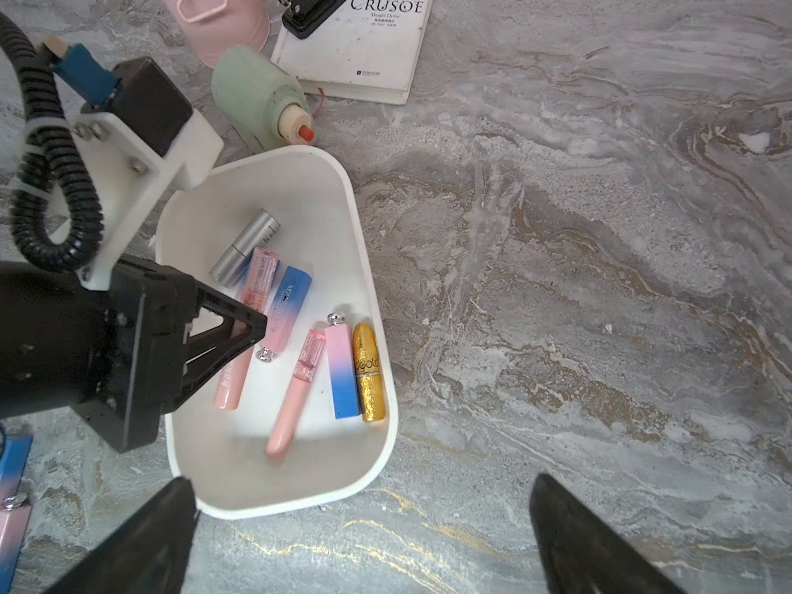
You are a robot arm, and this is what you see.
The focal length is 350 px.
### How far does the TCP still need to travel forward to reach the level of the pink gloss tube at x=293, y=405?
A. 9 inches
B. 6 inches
B

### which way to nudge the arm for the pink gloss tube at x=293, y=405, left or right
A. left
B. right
A

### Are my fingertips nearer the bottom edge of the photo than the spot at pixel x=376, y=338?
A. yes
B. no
A

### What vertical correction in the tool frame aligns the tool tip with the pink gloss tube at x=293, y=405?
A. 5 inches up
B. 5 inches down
B

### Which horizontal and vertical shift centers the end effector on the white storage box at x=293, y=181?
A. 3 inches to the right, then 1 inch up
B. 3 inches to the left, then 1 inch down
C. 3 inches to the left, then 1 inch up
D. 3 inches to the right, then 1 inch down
C

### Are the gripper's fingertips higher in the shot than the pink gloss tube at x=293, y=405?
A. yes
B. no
B

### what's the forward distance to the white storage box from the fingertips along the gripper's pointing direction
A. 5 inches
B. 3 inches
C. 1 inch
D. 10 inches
D

